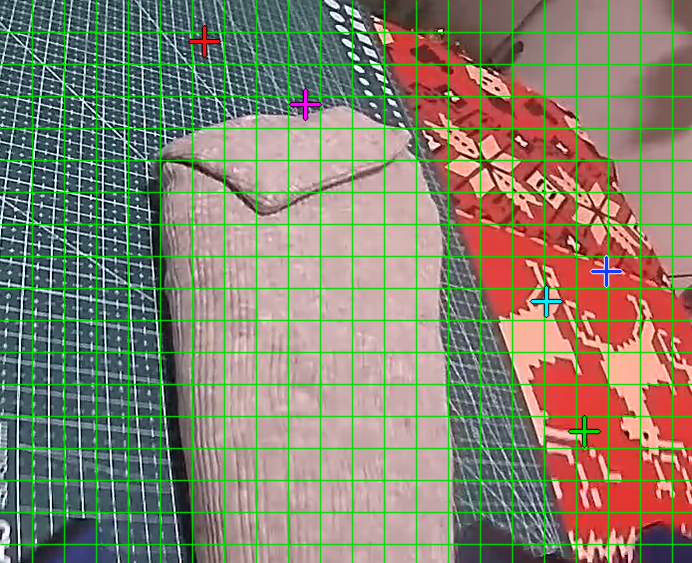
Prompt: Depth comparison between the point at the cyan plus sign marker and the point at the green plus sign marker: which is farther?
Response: The point at the cyan plus sign marker.

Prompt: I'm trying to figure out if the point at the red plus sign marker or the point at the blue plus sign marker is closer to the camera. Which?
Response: The point at the red plus sign marker.

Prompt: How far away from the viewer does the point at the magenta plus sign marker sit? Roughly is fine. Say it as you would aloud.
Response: Four hundred fourteen millimetres.

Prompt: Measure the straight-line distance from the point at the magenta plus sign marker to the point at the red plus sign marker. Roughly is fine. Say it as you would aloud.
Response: Sixty-eight millimetres.

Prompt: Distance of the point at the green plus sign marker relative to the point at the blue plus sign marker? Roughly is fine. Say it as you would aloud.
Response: One hundred seventy-seven millimetres.

